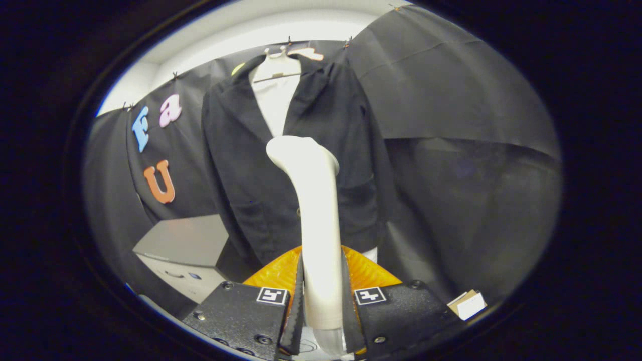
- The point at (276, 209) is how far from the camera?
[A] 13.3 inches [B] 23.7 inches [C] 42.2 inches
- A
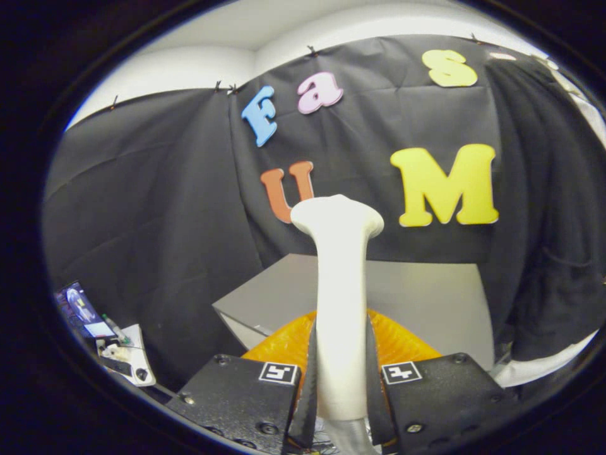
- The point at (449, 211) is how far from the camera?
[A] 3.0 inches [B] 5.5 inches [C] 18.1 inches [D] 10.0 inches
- D
